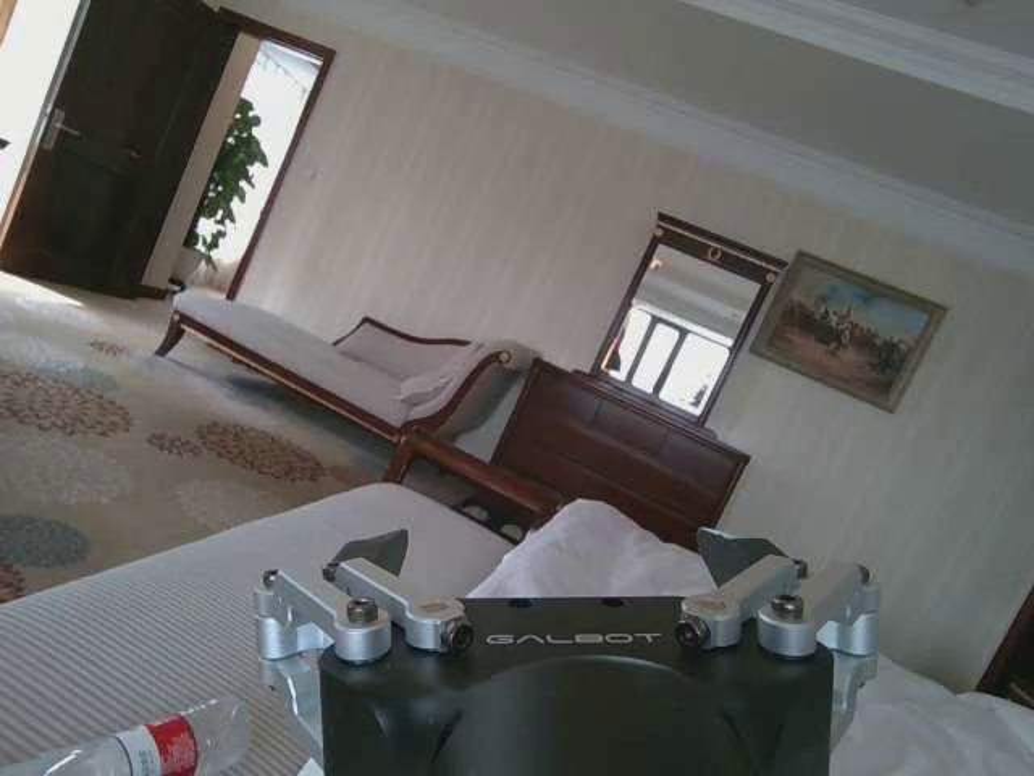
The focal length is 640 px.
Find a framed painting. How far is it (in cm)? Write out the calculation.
Position in the image: (845, 324)
Endpoints: (772, 296), (919, 360)
Span in the image = √((919 - 772)² + (360 - 296)²) = 160 px
True span ≈ 81.7 cm
Depth = focal length × true span / span in the image = 640 × 81.7 / 160 = 326.8 cm
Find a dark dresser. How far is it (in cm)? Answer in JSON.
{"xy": [624, 455], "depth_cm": 320.1}
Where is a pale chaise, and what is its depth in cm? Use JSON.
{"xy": [333, 358], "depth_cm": 358.8}
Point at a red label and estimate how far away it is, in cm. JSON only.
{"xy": [175, 746], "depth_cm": 55.4}
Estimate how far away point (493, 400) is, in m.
3.411
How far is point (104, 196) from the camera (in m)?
4.006
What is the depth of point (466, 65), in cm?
387.0
